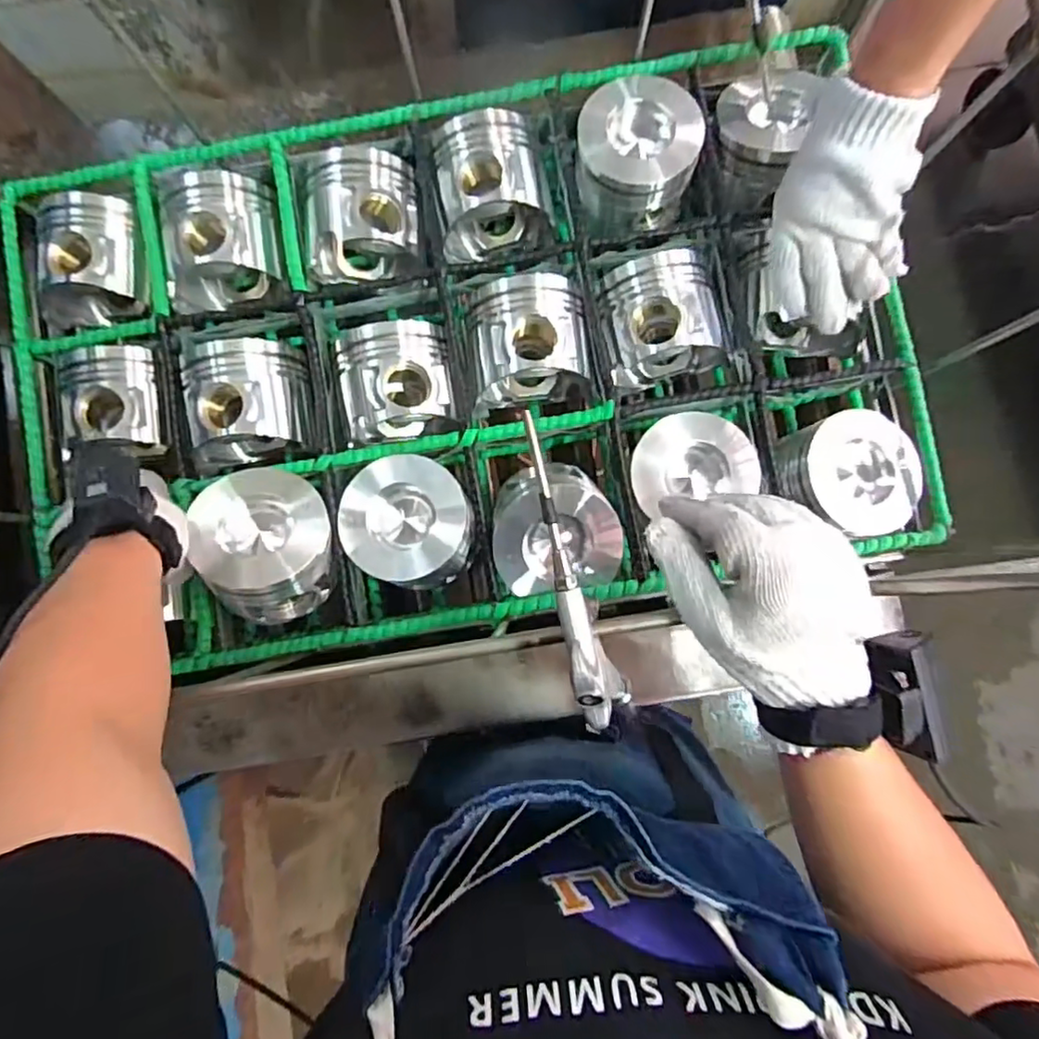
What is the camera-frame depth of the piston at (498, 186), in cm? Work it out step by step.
Edges: (489, 107), (489, 265)
Actual size parallel to the image plane: about 15.2 cm
Size in the image = 265 - 107 = 158 px
Focal length: about 620 px
Distance = focal length * actual size / size in the image = 620 * 15.2 / 158 = 59.6 cm
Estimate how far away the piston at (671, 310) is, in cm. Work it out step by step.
Edges: (647, 252), (670, 379)
Actual size parallel to the image plane: about 12.2 cm
Size in the image = sqrt((670 - 647)^2 + (379 - 252)^2) = 129 px
Distance = focal length * actual size / size in the image = 620 * 12.2 / 129 = 58.6 cm
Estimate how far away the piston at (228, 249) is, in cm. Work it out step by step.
Edges: (220, 168), (220, 313)
Actual size parallel to the image plane: about 13.9 cm
Size in the image = 313 - 168 = 145 px
Distance = focal length * actual size / size in the image = 620 * 13.9 / 145 = 59.4 cm
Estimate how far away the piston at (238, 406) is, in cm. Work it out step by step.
Edges: (246, 336), (246, 466)
Actual size parallel to the image plane: about 12.5 cm
Size in the image = 466 - 336 = 130 px
Distance = focal length * actual size / size in the image = 620 * 12.5 / 130 = 59.6 cm
